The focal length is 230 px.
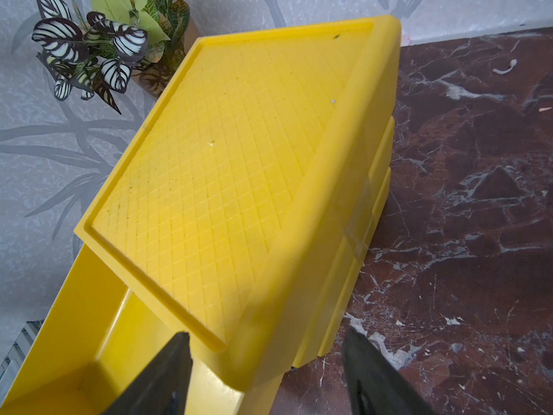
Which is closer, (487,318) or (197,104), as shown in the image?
(197,104)

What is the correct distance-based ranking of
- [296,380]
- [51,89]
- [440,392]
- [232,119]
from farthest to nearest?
[51,89]
[296,380]
[440,392]
[232,119]

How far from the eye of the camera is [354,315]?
288mm

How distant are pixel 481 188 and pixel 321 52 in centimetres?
26.6

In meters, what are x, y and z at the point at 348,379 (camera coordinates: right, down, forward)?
(0.028, 0.062, 0.091)

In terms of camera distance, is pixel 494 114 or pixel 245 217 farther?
pixel 494 114

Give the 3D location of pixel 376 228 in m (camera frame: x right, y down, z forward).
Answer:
(0.133, 0.027, 0.318)

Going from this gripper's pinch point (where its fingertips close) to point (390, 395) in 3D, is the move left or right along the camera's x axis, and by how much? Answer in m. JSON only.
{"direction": "right", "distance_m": 0.034}

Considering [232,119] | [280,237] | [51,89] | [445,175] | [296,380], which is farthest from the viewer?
[51,89]

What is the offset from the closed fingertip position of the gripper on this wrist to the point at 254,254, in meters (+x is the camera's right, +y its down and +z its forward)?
(-0.008, -0.029, 0.024)

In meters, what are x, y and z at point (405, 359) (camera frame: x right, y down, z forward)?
(0.138, 0.153, 0.255)

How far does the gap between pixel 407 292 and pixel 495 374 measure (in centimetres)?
9.1

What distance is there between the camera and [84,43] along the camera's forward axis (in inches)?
12.70

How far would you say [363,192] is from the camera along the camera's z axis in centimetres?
18.2

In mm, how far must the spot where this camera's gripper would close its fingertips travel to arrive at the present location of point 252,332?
10

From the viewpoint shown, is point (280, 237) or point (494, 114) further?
point (494, 114)

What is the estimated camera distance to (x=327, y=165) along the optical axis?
119mm

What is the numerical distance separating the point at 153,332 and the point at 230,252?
5.81 inches

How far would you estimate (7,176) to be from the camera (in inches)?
18.12

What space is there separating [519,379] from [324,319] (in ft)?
0.645

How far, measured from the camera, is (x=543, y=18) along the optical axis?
1.162 feet

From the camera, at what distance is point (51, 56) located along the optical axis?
35.2cm

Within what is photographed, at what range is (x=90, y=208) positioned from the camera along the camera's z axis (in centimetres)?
18.6

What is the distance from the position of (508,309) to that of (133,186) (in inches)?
14.51

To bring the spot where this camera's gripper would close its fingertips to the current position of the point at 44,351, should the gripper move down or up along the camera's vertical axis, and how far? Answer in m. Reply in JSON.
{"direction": "down", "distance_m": 0.064}

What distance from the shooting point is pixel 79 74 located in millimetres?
342

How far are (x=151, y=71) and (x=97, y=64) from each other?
8.3 centimetres
